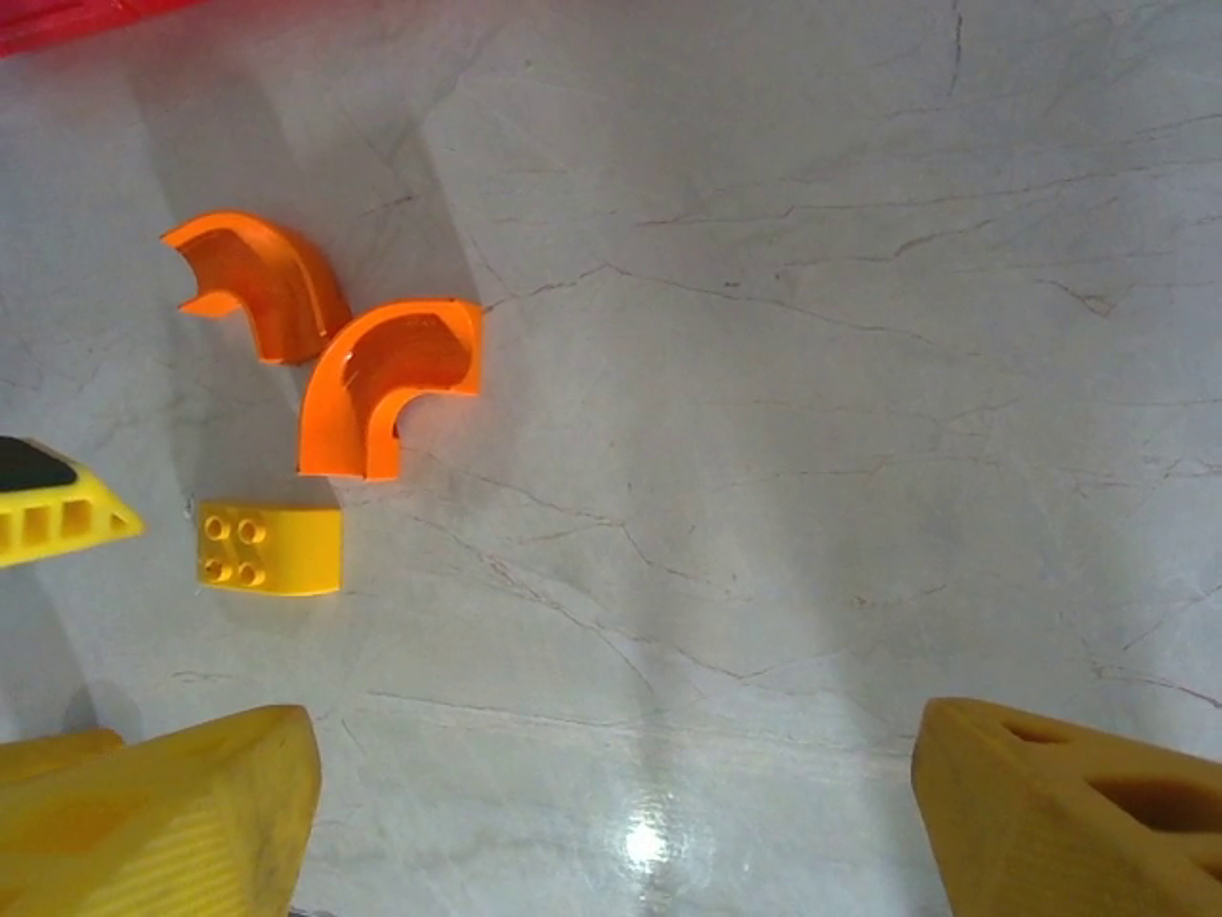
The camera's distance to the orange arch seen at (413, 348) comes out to 10 in.
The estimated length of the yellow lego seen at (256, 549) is 2 in.
